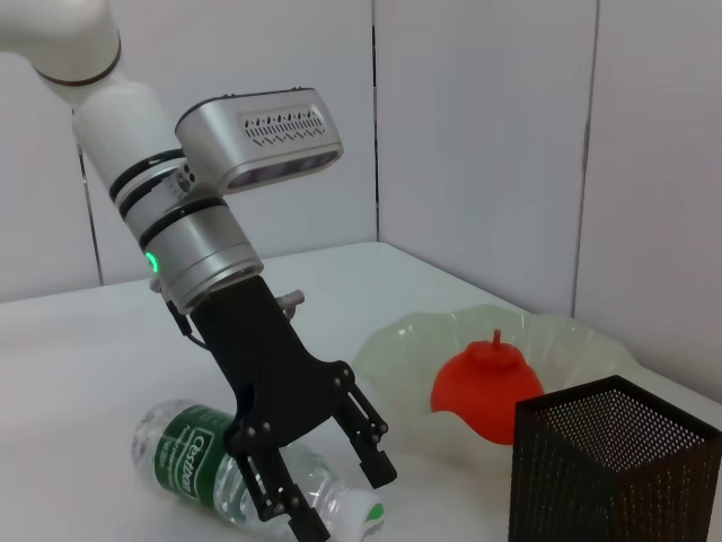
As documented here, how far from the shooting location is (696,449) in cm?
31.8

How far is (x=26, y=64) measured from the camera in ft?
2.581

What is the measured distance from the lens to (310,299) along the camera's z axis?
821 millimetres

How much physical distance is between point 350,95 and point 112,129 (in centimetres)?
63.5

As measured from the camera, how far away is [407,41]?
891 mm

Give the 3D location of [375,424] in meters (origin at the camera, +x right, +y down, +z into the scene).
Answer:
(0.004, 0.082, 0.373)

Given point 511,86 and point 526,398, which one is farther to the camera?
point 511,86

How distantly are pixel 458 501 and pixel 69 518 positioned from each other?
0.831 feet

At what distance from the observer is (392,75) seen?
938 mm

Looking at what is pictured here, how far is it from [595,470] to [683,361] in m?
0.345

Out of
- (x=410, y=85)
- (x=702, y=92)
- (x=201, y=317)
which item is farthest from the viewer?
(x=410, y=85)

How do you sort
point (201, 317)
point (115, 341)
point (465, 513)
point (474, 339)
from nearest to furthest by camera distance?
point (201, 317), point (465, 513), point (474, 339), point (115, 341)

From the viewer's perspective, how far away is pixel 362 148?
100.1cm

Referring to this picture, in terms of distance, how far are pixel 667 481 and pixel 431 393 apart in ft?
0.776

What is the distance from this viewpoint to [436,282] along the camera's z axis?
868 mm

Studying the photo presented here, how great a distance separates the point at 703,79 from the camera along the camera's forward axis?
543 millimetres

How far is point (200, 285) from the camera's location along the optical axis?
13.46 inches

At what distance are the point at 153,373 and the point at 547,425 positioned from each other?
425 mm

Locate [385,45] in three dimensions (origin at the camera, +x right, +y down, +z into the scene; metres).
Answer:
(0.023, -0.310, 0.938)

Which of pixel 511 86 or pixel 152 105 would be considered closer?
pixel 152 105

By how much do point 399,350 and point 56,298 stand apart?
48.1 cm

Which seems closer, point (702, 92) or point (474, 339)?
point (702, 92)

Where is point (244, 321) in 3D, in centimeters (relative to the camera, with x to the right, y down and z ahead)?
(-6.3, 2.4, 34.4)
